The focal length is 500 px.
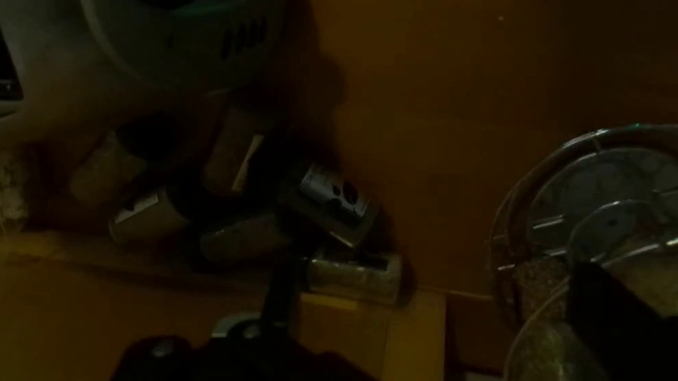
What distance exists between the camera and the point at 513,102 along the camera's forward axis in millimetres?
346

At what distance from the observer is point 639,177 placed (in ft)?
1.135

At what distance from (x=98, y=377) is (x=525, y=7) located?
374 millimetres

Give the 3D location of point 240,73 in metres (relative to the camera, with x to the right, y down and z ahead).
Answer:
(-0.057, -0.067, 0.293)

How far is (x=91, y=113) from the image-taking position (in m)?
0.225

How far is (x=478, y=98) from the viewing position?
0.350m

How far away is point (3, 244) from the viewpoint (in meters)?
0.448

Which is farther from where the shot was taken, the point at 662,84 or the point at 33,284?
the point at 33,284

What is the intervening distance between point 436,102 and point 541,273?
0.145m

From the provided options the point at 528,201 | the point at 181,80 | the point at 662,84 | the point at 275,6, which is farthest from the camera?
the point at 528,201

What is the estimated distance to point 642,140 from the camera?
33.4 cm

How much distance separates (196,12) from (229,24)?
28 mm

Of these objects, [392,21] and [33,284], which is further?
[33,284]

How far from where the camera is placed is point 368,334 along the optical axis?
0.383 meters

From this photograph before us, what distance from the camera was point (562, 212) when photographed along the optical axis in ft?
1.202

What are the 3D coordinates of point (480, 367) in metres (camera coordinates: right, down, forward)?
(0.131, 0.164, 0.453)

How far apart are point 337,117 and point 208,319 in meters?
0.186

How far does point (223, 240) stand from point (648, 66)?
32.3cm

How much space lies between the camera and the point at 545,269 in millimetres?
361

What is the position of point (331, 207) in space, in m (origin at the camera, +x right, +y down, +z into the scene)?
(-0.005, 0.012, 0.364)

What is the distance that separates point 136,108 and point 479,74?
0.220 meters

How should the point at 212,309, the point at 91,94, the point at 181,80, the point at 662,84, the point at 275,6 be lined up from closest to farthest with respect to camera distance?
the point at 91,94 → the point at 181,80 → the point at 275,6 → the point at 662,84 → the point at 212,309
